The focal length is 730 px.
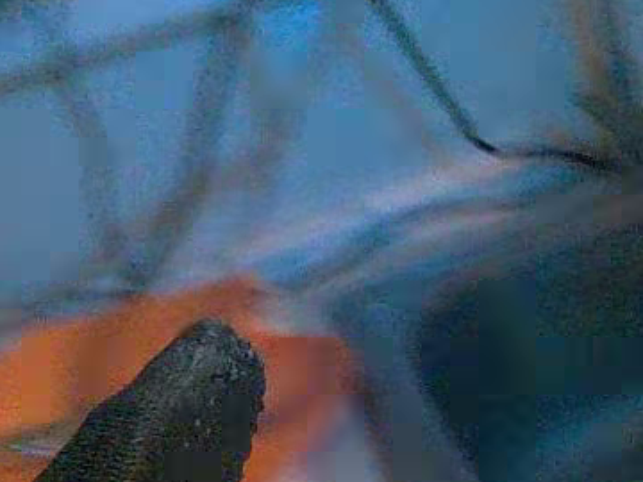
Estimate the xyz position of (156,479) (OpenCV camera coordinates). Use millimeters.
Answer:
(-16, 23, 72)

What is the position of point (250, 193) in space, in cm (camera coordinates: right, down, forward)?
(-5.2, -3.4, 57.5)

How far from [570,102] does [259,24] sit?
244 millimetres

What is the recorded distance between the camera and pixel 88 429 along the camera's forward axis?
7.7 centimetres

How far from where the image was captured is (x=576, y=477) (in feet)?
1.660

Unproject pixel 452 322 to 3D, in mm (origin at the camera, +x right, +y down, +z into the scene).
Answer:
(89, 55, 487)

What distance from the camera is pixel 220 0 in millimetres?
518

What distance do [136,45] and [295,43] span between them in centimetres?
10.6

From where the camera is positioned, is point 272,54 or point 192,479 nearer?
point 192,479

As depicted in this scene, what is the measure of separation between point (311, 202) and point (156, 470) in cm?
51.6

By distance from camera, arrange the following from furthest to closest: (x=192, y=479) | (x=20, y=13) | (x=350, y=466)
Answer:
(x=20, y=13) > (x=350, y=466) > (x=192, y=479)

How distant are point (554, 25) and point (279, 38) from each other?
0.675 ft

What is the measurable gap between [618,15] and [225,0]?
0.301 meters

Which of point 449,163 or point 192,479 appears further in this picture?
point 449,163

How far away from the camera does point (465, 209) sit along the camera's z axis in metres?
0.585

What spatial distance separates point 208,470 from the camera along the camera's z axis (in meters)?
0.084

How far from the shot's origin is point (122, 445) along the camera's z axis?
7.2 cm

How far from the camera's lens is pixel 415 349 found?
1.445ft

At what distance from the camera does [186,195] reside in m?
0.561

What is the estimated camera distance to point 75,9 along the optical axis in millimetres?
514

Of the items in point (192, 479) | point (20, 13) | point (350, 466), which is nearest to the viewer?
point (192, 479)

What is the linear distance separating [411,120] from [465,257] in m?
0.122
